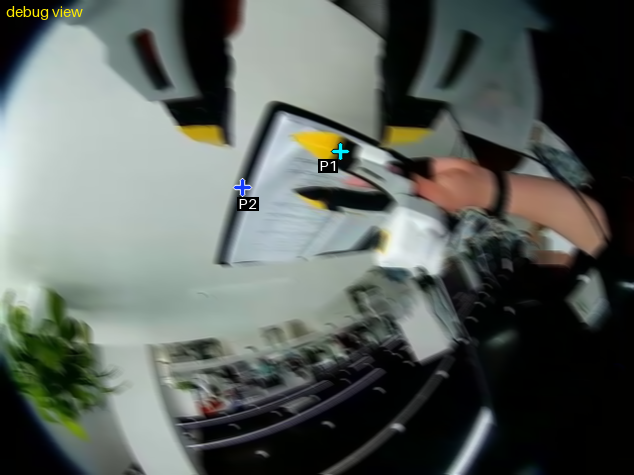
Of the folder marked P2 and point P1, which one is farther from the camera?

folder marked P2

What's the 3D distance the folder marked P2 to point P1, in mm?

143

